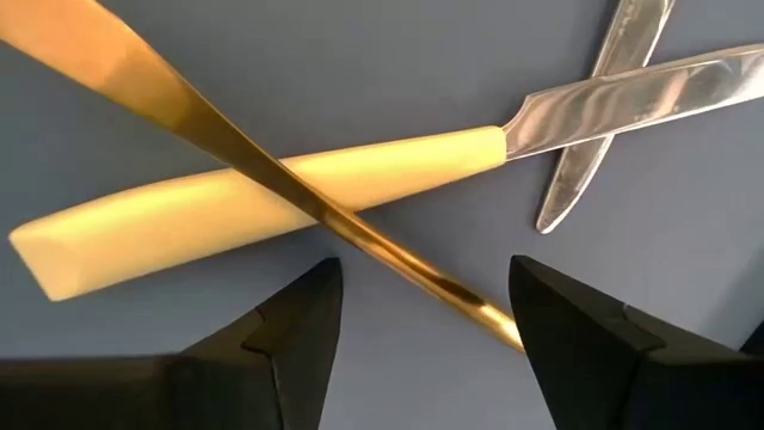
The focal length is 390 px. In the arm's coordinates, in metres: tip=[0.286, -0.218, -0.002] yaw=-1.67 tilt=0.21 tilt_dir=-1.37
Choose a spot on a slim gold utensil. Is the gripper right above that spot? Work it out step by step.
Slim gold utensil: pixel (357, 239)
Going straight down, the gripper lands at: (421, 280)
Gap right in the image ≈ -0.019 m
Gap up in the image ≈ 0.016 m
Image right, in the arm's axes = (cos(yaw), sin(yaw)) = (cos(-1.67), sin(-1.67)) = (-0.099, -0.995)
Image up, in the arm's axes = (-sin(yaw), cos(yaw)) = (0.995, -0.099)
Move = gap right · image right + gap up · image up = -0.019 · (-0.099, -0.995) + 0.016 · (0.995, -0.099) = (0.018, 0.017) m
Target = tip + move = (0.286, -0.218) + (0.018, 0.017) = (0.304, -0.201) m
Distance to move = √(0.018² + 0.017²) = 0.025 m
Lined up (within 0.02 m)? 0.025 ≥ 0.02, so no
